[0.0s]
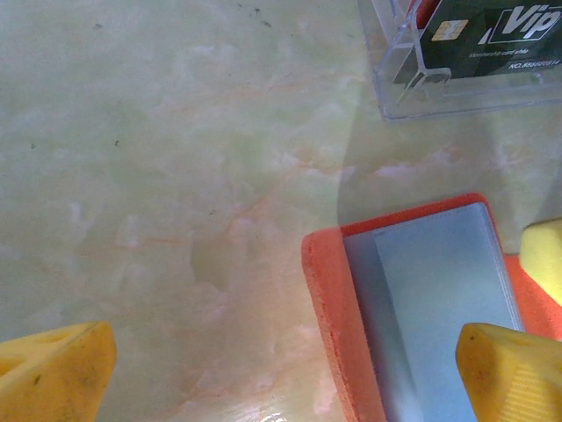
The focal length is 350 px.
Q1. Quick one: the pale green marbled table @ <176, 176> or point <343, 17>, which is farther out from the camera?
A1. Point <343, 17>

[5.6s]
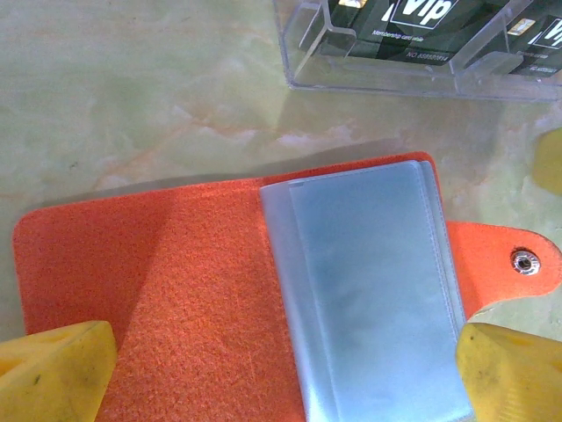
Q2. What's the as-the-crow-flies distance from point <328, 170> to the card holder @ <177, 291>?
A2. 6.6 cm

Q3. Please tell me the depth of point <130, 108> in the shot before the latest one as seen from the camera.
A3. 13.1 cm

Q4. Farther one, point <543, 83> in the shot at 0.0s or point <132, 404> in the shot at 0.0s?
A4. Point <543, 83> in the shot at 0.0s

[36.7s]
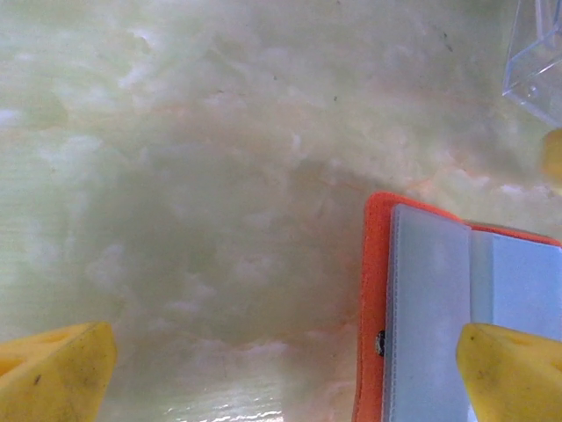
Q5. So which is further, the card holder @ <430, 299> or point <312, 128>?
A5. Point <312, 128>

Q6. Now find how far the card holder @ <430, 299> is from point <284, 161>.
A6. 7.6 cm

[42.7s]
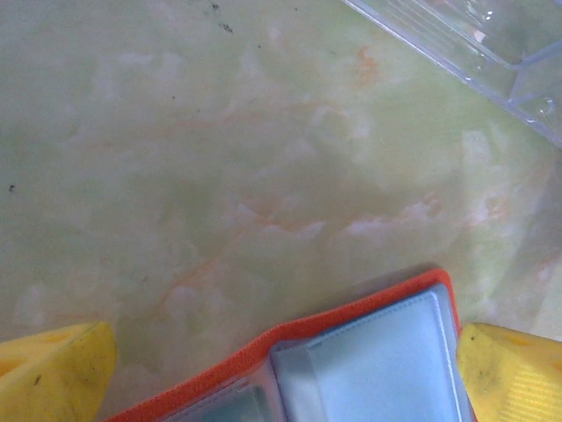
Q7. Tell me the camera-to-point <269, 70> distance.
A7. 11.4 cm

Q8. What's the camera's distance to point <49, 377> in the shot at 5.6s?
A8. 6.9 cm

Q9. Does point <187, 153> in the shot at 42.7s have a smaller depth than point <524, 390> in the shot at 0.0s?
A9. Nope

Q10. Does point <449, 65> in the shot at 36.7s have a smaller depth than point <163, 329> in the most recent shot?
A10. Nope

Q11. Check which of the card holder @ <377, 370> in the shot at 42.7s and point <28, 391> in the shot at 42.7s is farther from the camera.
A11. The card holder @ <377, 370> in the shot at 42.7s

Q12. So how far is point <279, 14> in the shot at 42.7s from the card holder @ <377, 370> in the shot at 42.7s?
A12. 12.5 cm

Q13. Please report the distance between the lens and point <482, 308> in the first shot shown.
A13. 13.3 cm

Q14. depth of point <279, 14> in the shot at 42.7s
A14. 11.5 cm

